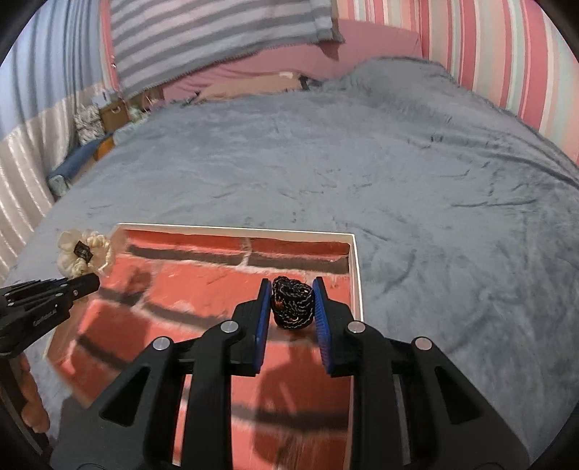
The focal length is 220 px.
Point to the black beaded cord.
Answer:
(292, 302)

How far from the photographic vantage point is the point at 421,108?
52.1cm

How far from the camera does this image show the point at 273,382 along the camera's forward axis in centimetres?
15.2

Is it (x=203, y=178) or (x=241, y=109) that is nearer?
(x=203, y=178)

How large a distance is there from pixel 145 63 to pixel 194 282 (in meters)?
1.85

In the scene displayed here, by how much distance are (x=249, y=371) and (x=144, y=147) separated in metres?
0.81

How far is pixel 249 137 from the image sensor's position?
0.54 metres

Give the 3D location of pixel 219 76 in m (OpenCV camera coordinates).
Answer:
(-0.488, -1.082, 1.249)

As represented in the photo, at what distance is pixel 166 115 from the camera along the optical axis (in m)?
0.95

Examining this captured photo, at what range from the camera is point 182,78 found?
1231 millimetres

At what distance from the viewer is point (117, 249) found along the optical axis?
0.852 feet

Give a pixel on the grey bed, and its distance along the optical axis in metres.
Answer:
[416, 188], 0.331 metres

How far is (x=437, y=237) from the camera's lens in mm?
249

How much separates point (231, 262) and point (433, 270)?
0.765 feet

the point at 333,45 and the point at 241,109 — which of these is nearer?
the point at 241,109

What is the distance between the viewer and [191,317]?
0.645 ft

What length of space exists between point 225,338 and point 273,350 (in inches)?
4.86

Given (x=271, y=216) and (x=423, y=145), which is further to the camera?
(x=423, y=145)

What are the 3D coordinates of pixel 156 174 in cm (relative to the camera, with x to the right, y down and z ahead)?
(-31.2, -13.2, 44.7)
